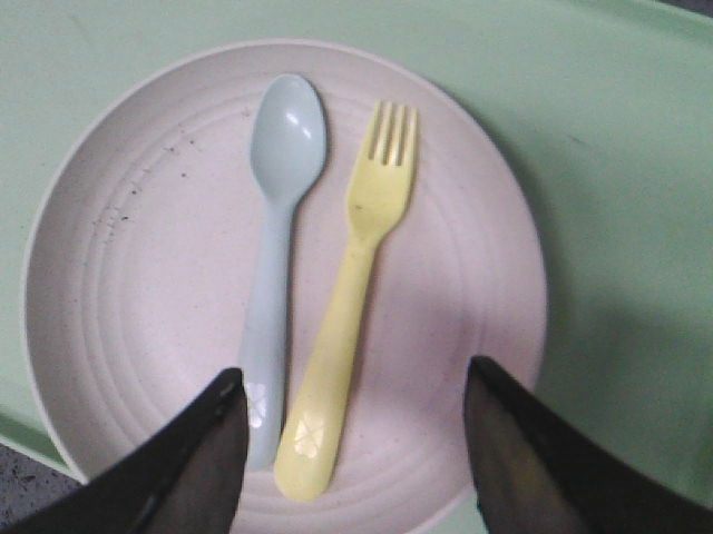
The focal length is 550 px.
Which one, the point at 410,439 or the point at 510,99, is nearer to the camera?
the point at 410,439

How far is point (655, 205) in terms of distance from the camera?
8.83 inches

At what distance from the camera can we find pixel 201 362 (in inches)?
8.84

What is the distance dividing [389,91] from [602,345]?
0.432 feet

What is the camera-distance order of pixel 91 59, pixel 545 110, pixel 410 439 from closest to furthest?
pixel 410 439
pixel 545 110
pixel 91 59

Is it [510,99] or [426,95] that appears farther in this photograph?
[510,99]

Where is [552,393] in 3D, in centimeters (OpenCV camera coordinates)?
(7.8, 5.5, 21.7)

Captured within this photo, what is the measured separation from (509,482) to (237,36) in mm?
223

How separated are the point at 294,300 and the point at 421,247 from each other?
0.185 ft

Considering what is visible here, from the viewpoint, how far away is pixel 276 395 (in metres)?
0.213

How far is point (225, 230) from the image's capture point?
0.232 m

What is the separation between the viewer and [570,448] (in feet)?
0.256

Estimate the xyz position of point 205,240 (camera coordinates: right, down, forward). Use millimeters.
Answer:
(-62, -6, 232)

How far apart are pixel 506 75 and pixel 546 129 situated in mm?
29

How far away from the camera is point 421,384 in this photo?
0.217m

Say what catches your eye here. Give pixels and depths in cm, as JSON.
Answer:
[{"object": "fork", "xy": [357, 267], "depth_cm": 22.2}, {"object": "spoon", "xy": [277, 223], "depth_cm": 22.3}, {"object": "tray", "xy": [623, 167], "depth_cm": 22.7}]

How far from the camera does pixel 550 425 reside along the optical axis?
3.35 inches

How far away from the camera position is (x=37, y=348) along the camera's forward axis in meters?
0.209
